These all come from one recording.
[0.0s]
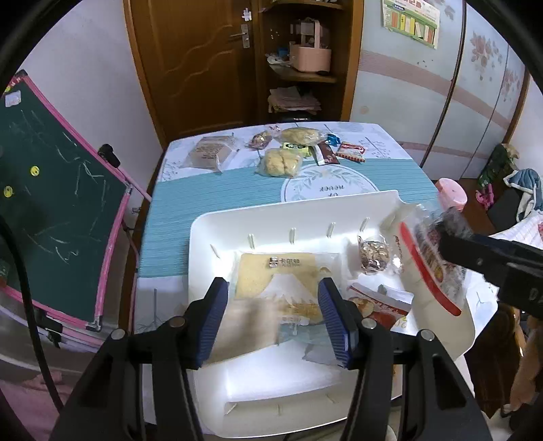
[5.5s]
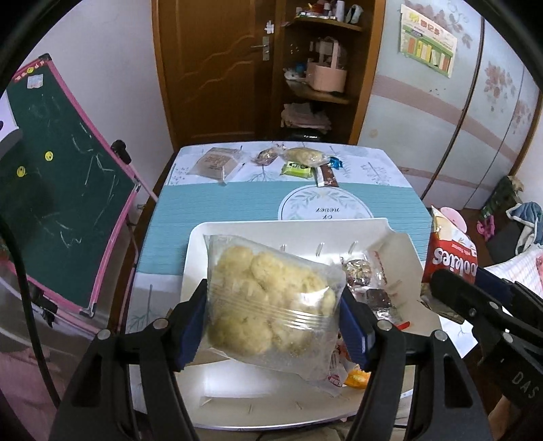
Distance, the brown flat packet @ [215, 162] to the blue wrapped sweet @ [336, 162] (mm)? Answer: approximately 292 mm
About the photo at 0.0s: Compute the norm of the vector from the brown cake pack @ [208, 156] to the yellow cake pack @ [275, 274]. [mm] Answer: approximately 282 mm
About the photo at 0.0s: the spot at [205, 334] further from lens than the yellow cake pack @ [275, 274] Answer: nope
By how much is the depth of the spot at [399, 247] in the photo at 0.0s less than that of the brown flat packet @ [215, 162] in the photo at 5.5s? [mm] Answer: 152 mm
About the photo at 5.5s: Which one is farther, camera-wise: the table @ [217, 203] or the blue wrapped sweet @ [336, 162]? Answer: the blue wrapped sweet
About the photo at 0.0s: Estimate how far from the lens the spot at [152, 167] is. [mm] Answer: approximately 1338 mm
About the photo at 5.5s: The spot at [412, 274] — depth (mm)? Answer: approximately 243 mm
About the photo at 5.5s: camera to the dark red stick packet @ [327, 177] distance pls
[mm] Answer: approximately 453 mm
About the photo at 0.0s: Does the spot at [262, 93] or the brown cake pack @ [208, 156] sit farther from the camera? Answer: the spot at [262, 93]
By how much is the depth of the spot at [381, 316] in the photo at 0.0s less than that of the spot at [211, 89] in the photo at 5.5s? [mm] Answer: 1019 mm
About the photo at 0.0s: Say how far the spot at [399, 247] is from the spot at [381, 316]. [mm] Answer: approximately 126 mm
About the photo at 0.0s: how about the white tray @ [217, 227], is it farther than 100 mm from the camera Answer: yep
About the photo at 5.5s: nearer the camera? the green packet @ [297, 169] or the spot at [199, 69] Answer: the green packet @ [297, 169]
